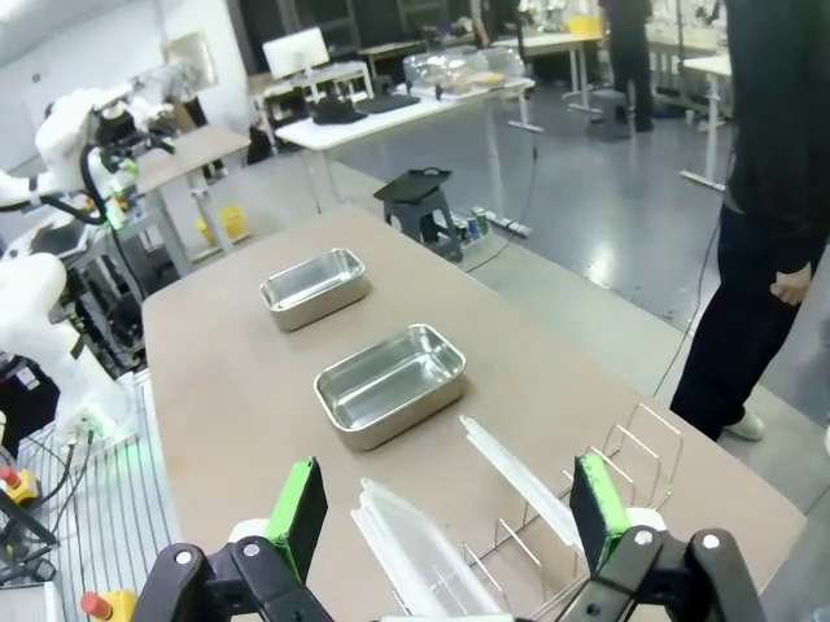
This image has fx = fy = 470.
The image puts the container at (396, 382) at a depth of 662 millimeters.
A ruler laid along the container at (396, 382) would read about 193 millimeters.
